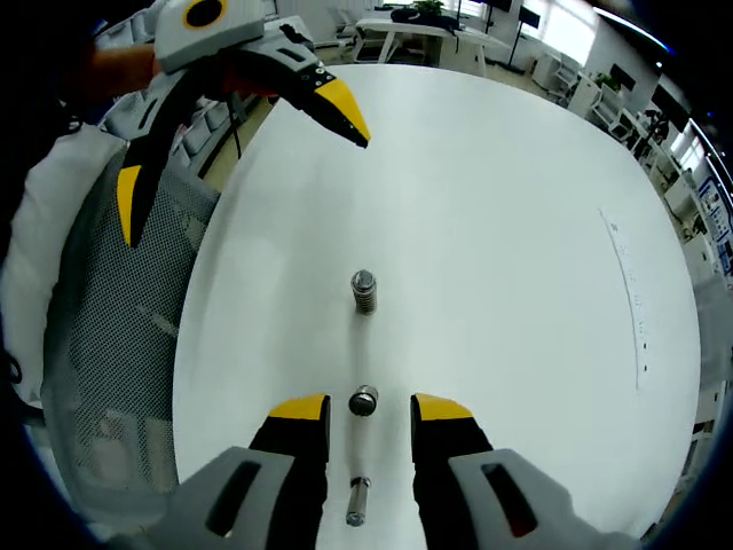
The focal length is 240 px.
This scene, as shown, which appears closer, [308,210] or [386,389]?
[386,389]

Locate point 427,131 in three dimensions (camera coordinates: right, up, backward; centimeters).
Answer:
(8.3, 22.4, -29.7)

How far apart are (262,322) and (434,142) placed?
30.8 cm

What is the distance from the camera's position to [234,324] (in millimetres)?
199

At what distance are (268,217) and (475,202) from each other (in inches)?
9.14

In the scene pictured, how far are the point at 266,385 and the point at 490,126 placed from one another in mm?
480

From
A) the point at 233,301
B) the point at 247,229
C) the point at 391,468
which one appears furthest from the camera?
the point at 247,229

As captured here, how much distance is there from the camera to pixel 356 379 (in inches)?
7.16

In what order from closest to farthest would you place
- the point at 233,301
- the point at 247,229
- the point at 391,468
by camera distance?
the point at 391,468, the point at 233,301, the point at 247,229

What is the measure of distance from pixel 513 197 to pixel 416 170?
127mm

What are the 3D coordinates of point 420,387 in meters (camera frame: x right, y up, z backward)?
(0.040, -0.083, -0.178)

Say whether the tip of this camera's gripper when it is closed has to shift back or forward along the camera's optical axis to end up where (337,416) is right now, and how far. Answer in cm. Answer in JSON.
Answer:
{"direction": "forward", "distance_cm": 4.5}

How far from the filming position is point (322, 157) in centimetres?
27.6

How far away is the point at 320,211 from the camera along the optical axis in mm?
242

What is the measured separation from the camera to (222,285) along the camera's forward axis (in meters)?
0.213

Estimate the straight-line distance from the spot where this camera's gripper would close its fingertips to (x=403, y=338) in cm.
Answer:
7.4

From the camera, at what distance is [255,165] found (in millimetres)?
278

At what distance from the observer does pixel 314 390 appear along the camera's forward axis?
0.587 ft

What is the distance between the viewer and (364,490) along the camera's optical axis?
0.135 metres

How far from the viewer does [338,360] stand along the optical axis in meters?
0.188

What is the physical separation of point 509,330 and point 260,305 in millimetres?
229

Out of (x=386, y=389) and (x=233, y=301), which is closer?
(x=386, y=389)

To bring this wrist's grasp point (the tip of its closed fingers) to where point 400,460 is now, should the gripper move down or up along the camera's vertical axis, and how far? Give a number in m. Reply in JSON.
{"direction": "down", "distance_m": 0.079}

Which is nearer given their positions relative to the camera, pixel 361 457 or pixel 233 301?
pixel 361 457

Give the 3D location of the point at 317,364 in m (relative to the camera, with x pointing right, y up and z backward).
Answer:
(-0.043, -0.066, -0.186)

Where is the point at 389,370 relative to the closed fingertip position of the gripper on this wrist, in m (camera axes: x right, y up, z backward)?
(0.011, -0.007, -0.059)

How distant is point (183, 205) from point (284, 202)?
144mm
